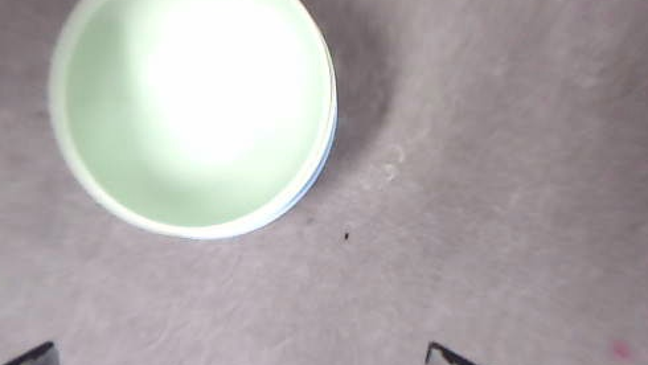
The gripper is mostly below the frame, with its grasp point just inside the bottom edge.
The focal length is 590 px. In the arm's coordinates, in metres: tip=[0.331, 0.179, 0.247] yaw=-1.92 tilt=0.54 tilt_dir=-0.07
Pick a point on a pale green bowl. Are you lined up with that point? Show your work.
Pale green bowl: pixel (193, 85)
Spot straight below the gripper: (301, 342)
Gap right in the image ≈ -0.064 m
Gap up in the image ≈ 0.155 m
Image right, in the arm's axes = (cos(yaw), sin(yaw)) = (cos(-1.92), sin(-1.92)) = (-0.342, -0.940)
Image up, in the arm's axes = (-sin(yaw), cos(yaw)) = (0.940, -0.342)
Move = gap right × image right + gap up × image up = -0.064 × (-0.342, -0.940) + 0.155 × (0.940, -0.342) = (0.168, 0.007) m
Goal = tip + move = (0.331, 0.179) + (0.168, 0.007) = (0.499, 0.186) m
Distance to move = √(0.168² + 0.007²) = 0.168 m
Lined up (within 0.02 m)? 0.168 ≥ 0.02, so no
